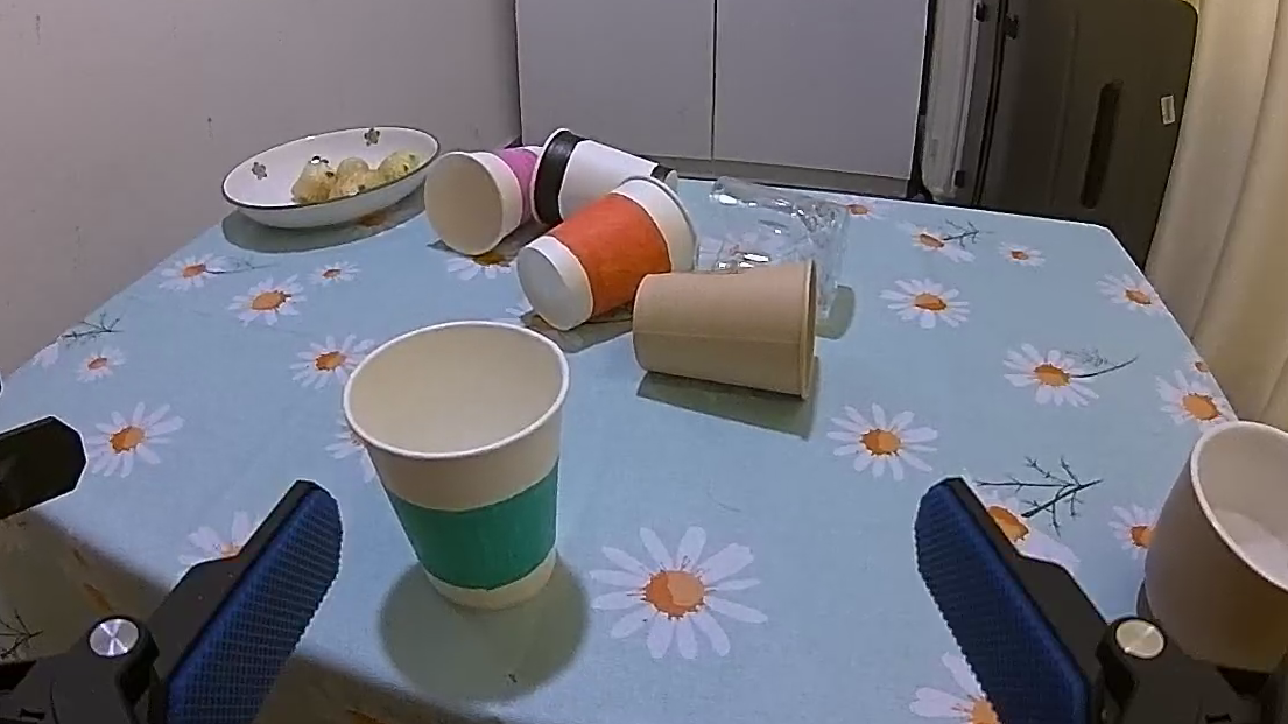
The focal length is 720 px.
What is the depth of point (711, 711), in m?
0.209
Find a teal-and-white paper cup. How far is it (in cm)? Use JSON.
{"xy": [454, 410], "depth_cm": 25.8}
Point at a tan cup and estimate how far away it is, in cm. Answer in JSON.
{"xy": [712, 325], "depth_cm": 34.1}
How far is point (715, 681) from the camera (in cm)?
22.0
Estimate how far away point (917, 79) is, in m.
1.528
